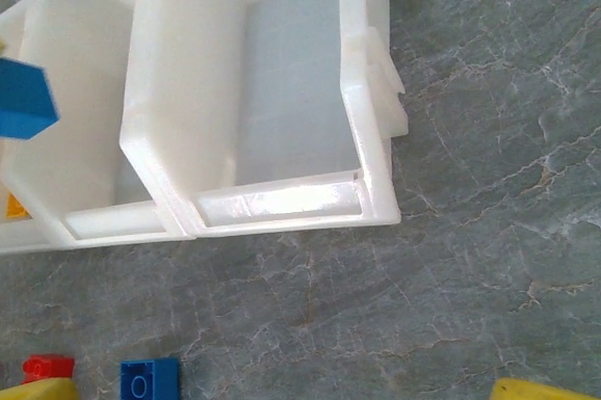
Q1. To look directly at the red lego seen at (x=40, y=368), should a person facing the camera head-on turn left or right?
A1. Right

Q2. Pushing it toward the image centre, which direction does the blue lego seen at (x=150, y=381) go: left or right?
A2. Right

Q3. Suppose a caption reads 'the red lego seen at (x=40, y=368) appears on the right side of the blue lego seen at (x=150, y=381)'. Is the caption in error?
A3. Yes

